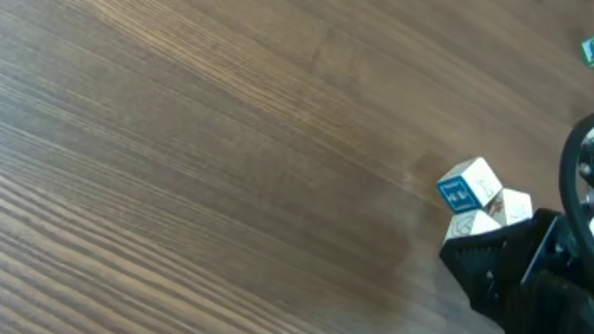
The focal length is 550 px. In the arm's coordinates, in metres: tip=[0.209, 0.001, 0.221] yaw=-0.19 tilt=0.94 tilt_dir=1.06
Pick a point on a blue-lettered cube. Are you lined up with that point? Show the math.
Blue-lettered cube: pixel (468, 185)
Where the gripper would land, going straight down: (85, 331)
Error right in the picture ≈ 0.259 m
Error up in the picture ≈ 0.105 m
Picture right, in the arm's axes = (cos(yaw), sin(yaw)) = (cos(-0.19), sin(-0.19)) = (0.982, -0.189)
Picture up, in the arm's axes = (-sin(yaw), cos(yaw)) = (0.189, 0.982)
Move = error right * picture right + error up * picture up = 0.259 * (0.982, -0.189) + 0.105 * (0.189, 0.982) = (0.274, 0.054) m
Target = tip + move = (0.209, 0.001) + (0.274, 0.054) = (0.483, 0.055) m
Length of the move = sqrt(0.274^2 + 0.054^2) = 0.279 m
Lined up (within 0.02 m)? 0.279 >= 0.02, so no
